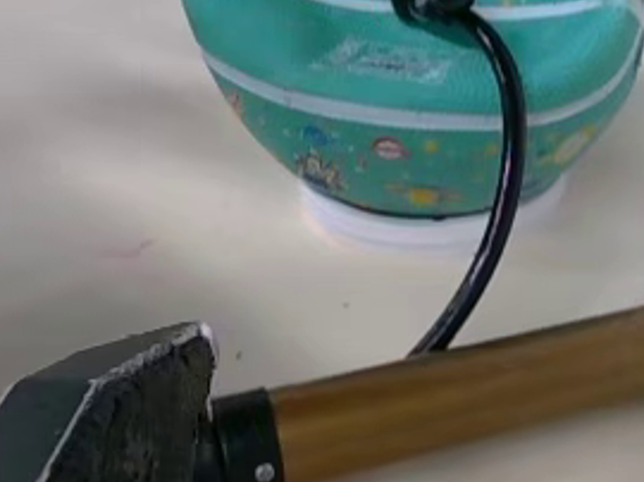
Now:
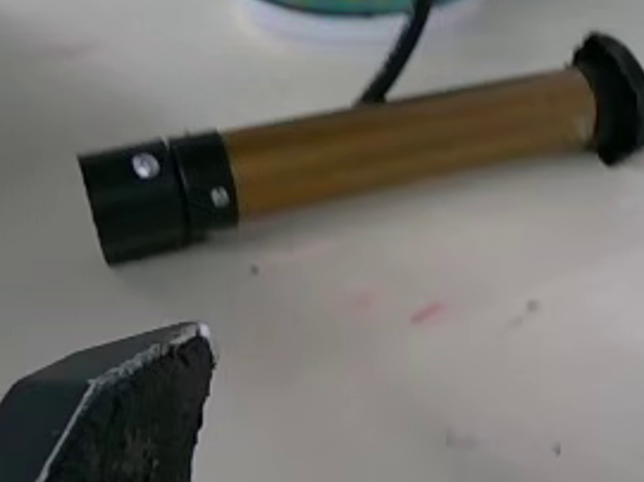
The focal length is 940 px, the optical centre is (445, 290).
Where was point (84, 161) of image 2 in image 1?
hidden
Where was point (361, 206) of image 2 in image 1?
[426, 457]
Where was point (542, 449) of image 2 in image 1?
out of view
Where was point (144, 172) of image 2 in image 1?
hidden
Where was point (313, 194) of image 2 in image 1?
[374, 449]
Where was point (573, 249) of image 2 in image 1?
out of view
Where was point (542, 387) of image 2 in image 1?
out of view
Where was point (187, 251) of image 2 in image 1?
out of view
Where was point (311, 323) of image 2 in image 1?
out of view
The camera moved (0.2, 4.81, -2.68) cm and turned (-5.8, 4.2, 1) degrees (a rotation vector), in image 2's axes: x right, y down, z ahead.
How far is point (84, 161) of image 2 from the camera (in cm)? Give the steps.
Match in image 1: hidden, so can't triangulate
Depth by eye ≈ 27.3 cm
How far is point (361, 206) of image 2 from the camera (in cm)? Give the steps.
Match in image 1: (426, 457)
Lens distortion: small
Corrected for the turn = (426, 457) rotated by (5.8, -4.2, -1) degrees = (360, 362)
Disparity in y = 362 − 206 = 156 px
Pixels from centre = 362 − 290 = 72 px
Depth = (focal length × move down − pixels from centre × move ahead) ÷ disparity = (940 × 4.81 − 72 × (-2.68)) ÷ 156 = (4521.4 − (-192.96)) ÷ 156 = 4714.36 ÷ 156 = 30.2 cm
